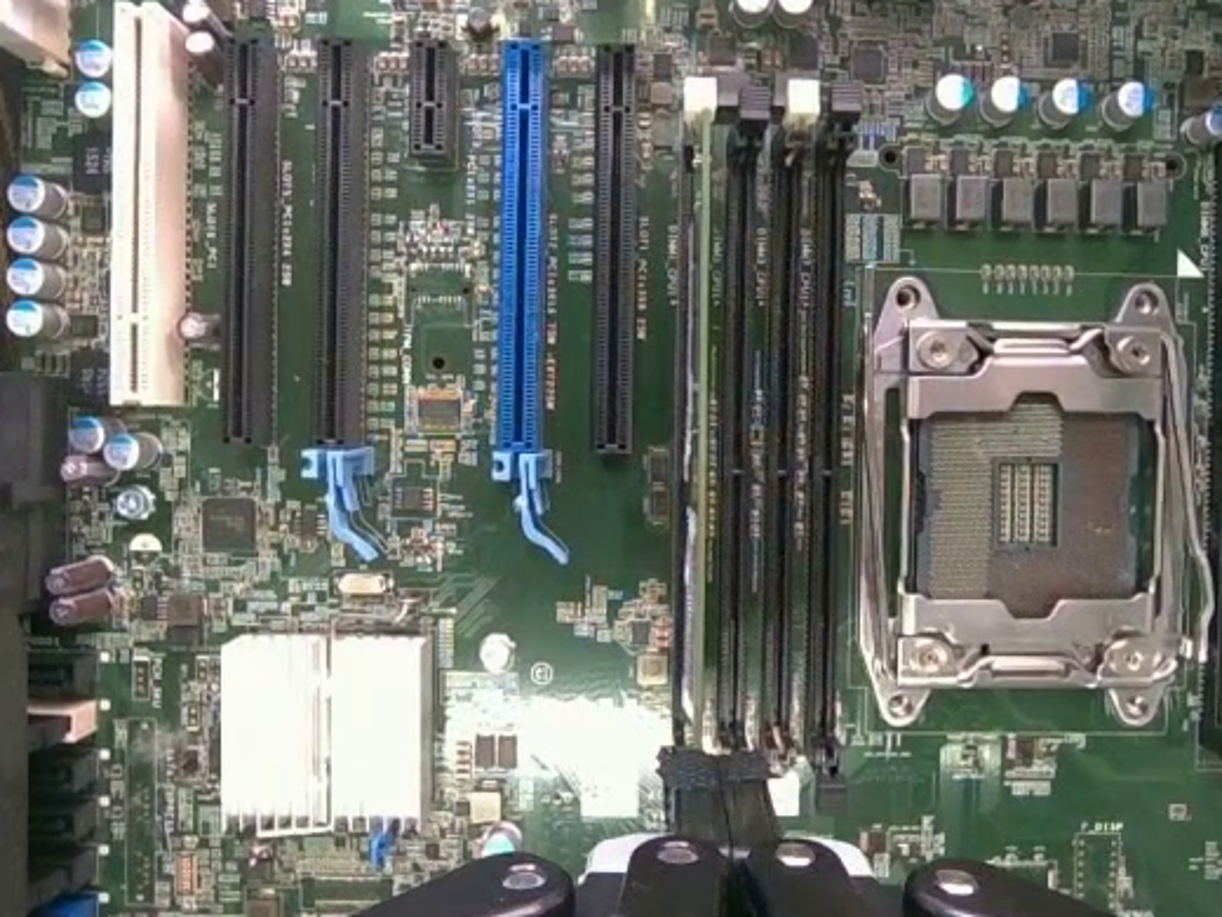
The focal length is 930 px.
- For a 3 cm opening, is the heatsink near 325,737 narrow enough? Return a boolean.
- false
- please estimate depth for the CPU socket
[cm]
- ~21.6 cm
